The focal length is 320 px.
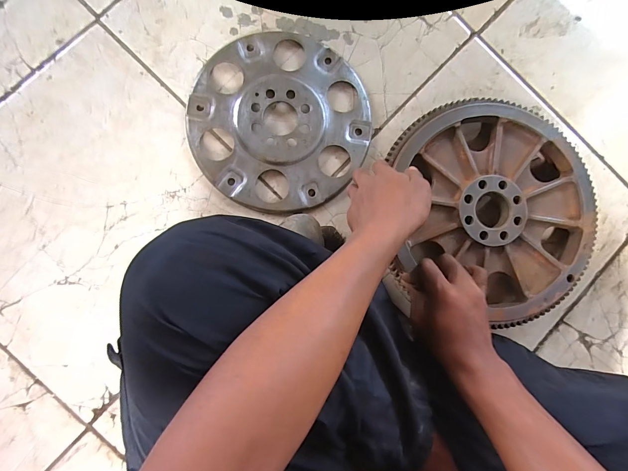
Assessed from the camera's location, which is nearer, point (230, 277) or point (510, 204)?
point (230, 277)

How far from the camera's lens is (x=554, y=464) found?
275 millimetres

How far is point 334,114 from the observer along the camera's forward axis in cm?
47.1

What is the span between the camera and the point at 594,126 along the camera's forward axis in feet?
1.704

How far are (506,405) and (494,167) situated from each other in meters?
0.310

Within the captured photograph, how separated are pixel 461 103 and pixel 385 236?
28.9cm

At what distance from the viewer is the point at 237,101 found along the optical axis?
0.459m

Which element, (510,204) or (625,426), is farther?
(510,204)

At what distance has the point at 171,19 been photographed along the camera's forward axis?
1.523ft

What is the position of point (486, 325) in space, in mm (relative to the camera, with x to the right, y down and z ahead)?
(196, 102, 365)

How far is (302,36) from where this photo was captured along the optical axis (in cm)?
47.8

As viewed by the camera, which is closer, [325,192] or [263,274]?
[263,274]

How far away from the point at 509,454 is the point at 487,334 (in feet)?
0.370

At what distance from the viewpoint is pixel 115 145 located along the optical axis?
0.454 metres

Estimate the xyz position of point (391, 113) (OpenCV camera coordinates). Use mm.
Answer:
(118, -185, 491)

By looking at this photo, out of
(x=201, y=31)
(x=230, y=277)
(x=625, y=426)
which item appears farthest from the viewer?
(x=201, y=31)

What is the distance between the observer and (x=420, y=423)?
0.340 m

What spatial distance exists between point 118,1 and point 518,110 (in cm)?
59.0

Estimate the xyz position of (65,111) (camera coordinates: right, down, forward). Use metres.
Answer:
(-0.344, -0.171, 0.447)

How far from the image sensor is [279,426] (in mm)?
200

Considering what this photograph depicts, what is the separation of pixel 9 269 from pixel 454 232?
0.611 meters

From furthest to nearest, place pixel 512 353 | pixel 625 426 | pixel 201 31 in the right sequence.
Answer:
pixel 201 31, pixel 512 353, pixel 625 426

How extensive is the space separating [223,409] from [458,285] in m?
0.272
